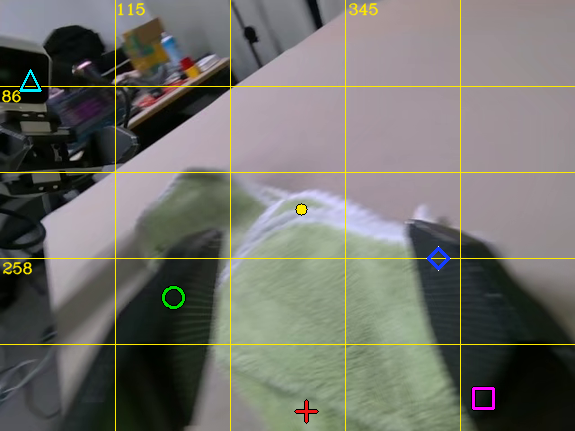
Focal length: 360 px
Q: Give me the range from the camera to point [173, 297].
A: 68 mm.
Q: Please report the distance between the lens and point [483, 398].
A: 67 mm.
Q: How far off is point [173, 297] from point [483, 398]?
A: 62 mm.
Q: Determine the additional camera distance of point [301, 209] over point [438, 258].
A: 156 mm.
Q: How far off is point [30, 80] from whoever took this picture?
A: 258 mm.
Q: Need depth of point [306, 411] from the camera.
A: 145 mm.
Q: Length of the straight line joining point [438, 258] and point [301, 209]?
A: 158 mm.
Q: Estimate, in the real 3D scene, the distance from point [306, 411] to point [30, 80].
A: 287 mm.
